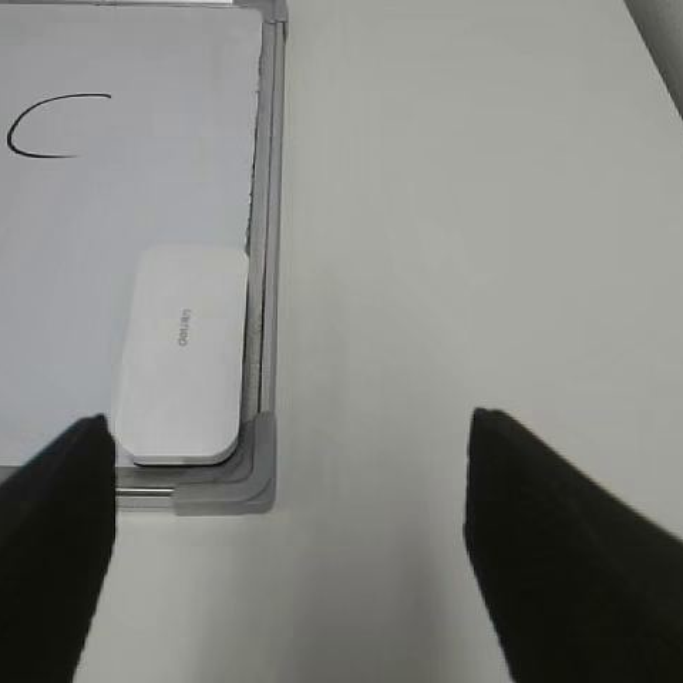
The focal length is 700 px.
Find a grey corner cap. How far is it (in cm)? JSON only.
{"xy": [244, 491], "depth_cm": 32.5}
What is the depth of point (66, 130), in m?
0.490
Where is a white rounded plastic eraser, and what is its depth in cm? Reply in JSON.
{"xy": [177, 397], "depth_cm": 34.2}
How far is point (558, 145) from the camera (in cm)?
49.4
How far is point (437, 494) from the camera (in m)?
0.339
